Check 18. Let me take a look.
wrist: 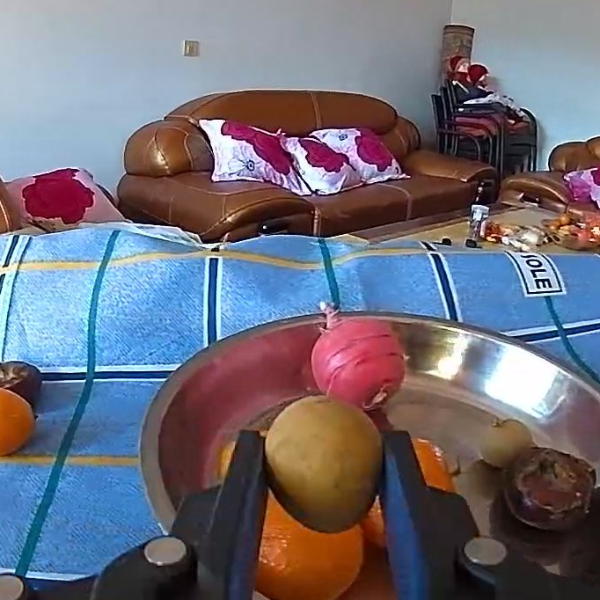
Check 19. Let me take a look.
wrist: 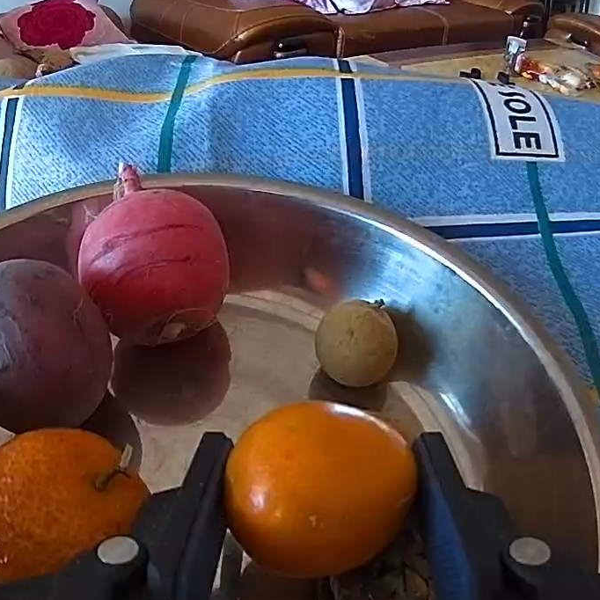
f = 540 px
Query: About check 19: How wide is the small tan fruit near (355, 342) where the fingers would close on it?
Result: Around 1.0 inches across.
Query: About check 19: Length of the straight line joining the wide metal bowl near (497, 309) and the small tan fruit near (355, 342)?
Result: It comes to 1.8 inches.
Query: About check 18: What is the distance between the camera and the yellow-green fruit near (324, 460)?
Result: 4.1 inches, roughly.
